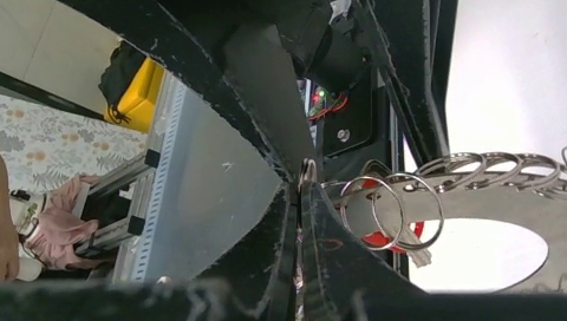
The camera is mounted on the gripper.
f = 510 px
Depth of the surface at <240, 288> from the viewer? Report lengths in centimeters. approx. 7.6 cm
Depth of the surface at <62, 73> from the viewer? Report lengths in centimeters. approx. 262.9 cm
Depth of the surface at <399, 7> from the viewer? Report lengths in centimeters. approx. 13.0 cm
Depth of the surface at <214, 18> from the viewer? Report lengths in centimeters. approx. 15.2 cm
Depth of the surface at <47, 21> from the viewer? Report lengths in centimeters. approx. 262.5 cm
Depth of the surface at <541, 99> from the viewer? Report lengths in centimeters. approx. 38.8 cm
